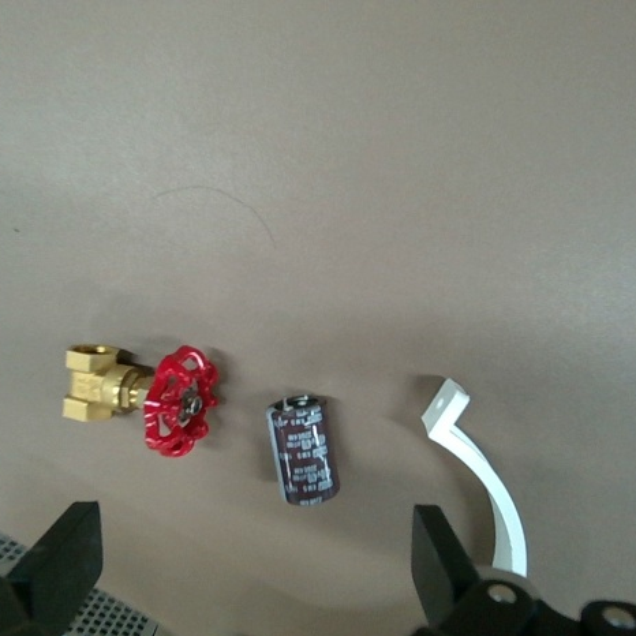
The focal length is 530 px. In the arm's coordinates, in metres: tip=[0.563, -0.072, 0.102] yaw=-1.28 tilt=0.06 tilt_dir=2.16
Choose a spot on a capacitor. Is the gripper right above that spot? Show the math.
Capacitor: at (307, 477)
Going straight down, the gripper lands at: (278, 447)
Error right in the picture ≈ 0.014 m
Error up in the picture ≈ -0.013 m
Picture right, in the arm's axes = (cos(yaw), sin(yaw)) = (cos(-1.28), sin(-1.28)) = (0.287, -0.958)
Picture up, in the arm's axes = (-sin(yaw), cos(yaw)) = (0.958, 0.287)
Move = error right × picture right + error up × picture up = 0.014 × (0.287, -0.958) + (-0.013) × (0.958, 0.287) = (-0.008, -0.017) m
New position = tip + move = (0.563, -0.072) + (-0.008, -0.017) = (0.555, -0.089) m
Distance to move = √((-0.008)² + (-0.017)²) = 0.019 m
Lined up (within 0.02 m)? 0.019 < 0.02, so yes
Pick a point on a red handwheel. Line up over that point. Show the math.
Red handwheel: at (180, 396)
Going straight down, the gripper lands at: (278, 447)
Error right in the picture ≈ -0.042 m
Error up in the picture ≈ 0.027 m
Picture right, in the arm's axes = (cos(yaw), sin(yaw)) = (cos(-1.28), sin(-1.28)) = (0.287, -0.958)
Picture up, in the arm's axes = (-sin(yaw), cos(yaw)) = (0.958, 0.287)
Move = error right × picture right + error up × picture up = -0.042 × (0.287, -0.958) + 0.027 × (0.958, 0.287) = (0.014, 0.048) m
New position = tip + move = (0.563, -0.072) + (0.014, 0.048) = (0.577, -0.024) m
Distance to move = √(0.014² + 0.048²) = 0.050 m
Lined up to begin with (within 0.02 m)? 0.050 ≥ 0.02, so no
